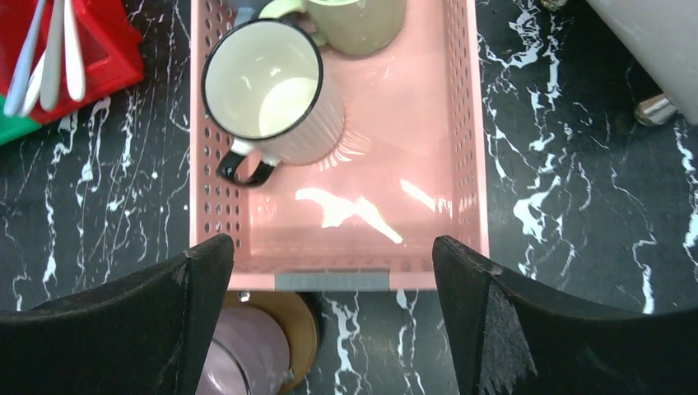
Should the TCP slide left or right to align with the cream mug near x=245, y=80?
Answer:
Left.
Measured only along the gripper's pointing direction, how far away from the fingertips is the pink basket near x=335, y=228 (centimeters)?
Answer:
About 10.9 centimeters.
find the forward offset of the cream mug near x=245, y=80 from the fingertips along the gripper's axis
(in centimeters)
Answer:
About 15.1 centimeters.
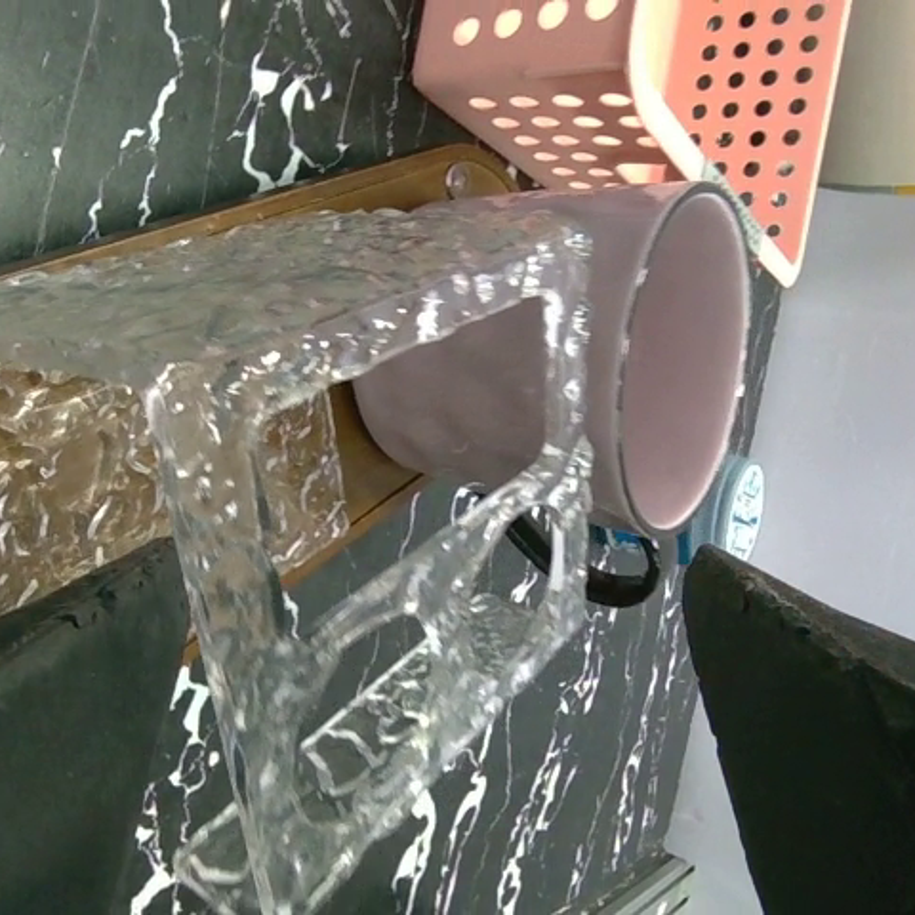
Should the TCP slide left or right to align with the pink basket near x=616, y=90?
Answer:
Right.
Measured only along the gripper's pointing direction, how far away from the fingertips is the pink basket (centimeters)?
Answer:
About 14.8 centimeters.
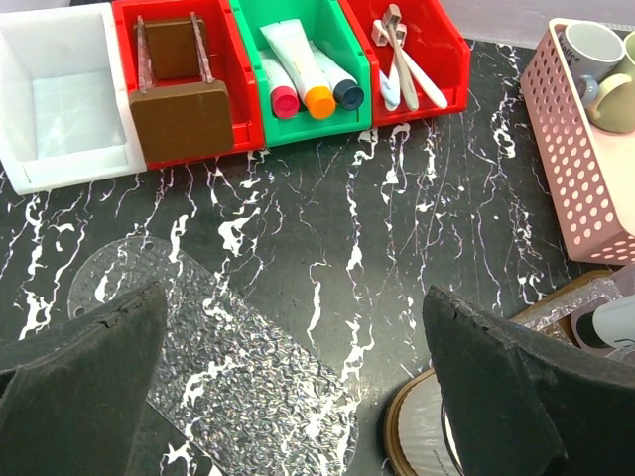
Should the TCP slide left or right to align with the white tube near x=283, y=34?
Answer:
Left.
Measured only along the gripper's pointing direction, how far away from the fingertips is the white tube near x=283, y=34 (centimeters)?
Answer:
About 41.7 centimeters.
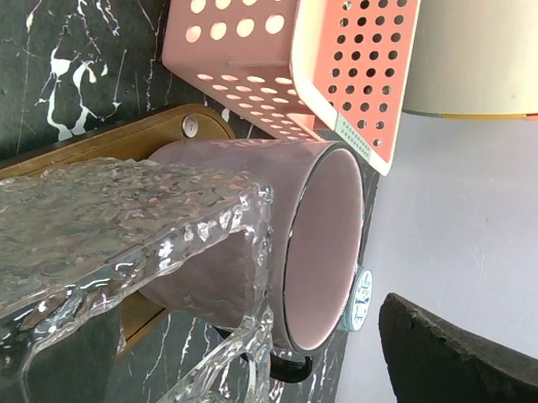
Should the TCP slide left or right to align with the pink basket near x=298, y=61?
Answer:
Right.
Measured only along the gripper's pointing direction, how far away from the fingertips is the pink basket (centimeters)?
Answer:
About 10.3 centimeters.
